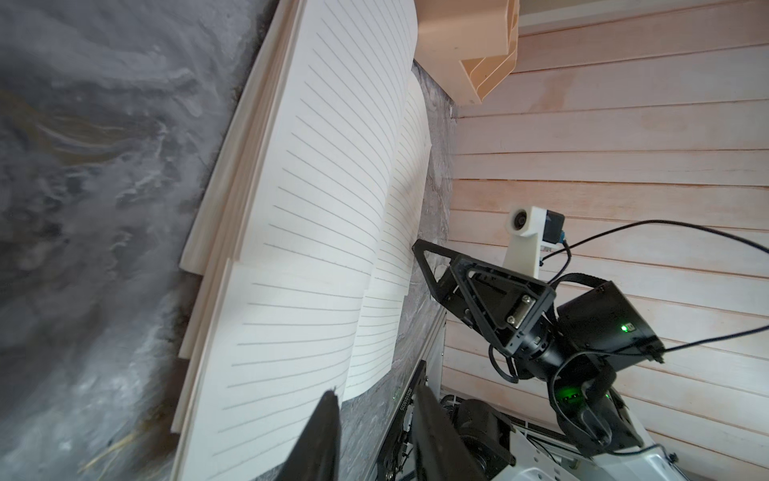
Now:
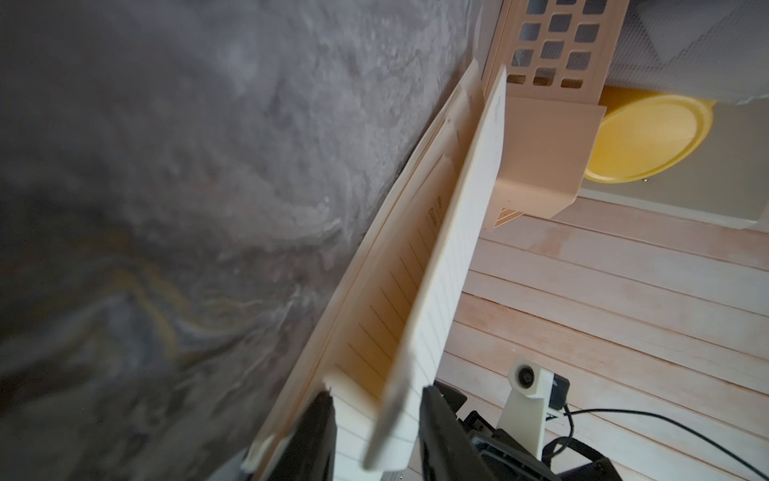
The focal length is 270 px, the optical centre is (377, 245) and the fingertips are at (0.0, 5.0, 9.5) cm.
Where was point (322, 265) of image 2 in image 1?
[186, 111]
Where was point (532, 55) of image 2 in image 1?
out of view
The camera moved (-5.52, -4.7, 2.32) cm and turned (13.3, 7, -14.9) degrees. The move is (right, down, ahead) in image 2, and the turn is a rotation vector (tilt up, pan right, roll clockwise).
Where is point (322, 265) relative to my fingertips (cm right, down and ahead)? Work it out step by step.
Match in image 1: (186, 111)
Lens distortion: small
Corrected for the turn = (186, 111) rotated by (-13.3, -7, 14.9) degrees = (190, 128)
Parallax in y = 128 - 265 = -137 px
Pixels from centre = 128 - 245 = -117 px
Depth = (focal length * move down - pixels from centre * move ahead) / parallax = (270 * (-4.7) - (-117) * 2.32) / (-137) = (-1269 - (-271.44)) / (-137) = -997.56 / (-137) = 7.3 cm
Right of the camera = (x - centre x) * depth / focal length = (322 - 377) * 7.3 / 270 = -1.5 cm
Down from the camera = (y - centre y) * depth / focal length = (265 - 245) * 7.3 / 270 = 0.5 cm
From the fingertips = (right, down, depth) - fingertips = (-1.5, 0.5, 7.3) - (0.0, 5.0, 9.5) = (-1.5, -4.5, -2.2) cm
Would closing now pinch that exact spot? no
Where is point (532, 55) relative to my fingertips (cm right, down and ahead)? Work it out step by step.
Match in image 1: out of view, so can't triangulate
Depth ≈ 22.1 cm
Right of the camera ≈ 12.7 cm
Down from the camera ≈ -14.7 cm
From the fingertips = (right, down, depth) - fingertips = (12.7, -14.7, 22.1) - (0.0, 5.0, 9.5) = (12.7, -19.7, 12.6) cm
Would closing now pinch that exact spot? no
